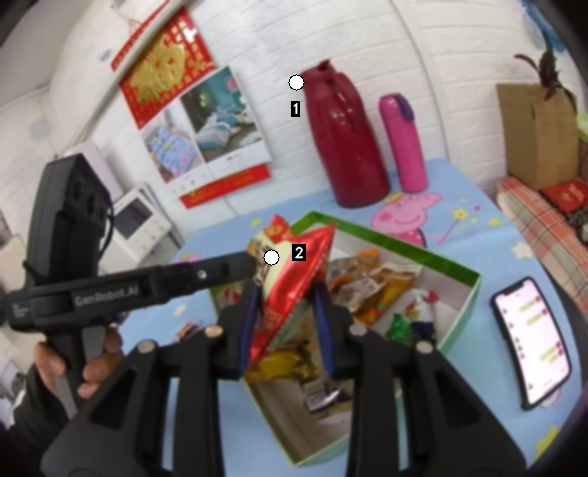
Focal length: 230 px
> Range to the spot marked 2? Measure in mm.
125mm
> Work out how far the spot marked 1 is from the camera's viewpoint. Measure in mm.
456mm
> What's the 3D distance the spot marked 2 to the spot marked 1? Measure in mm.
497mm
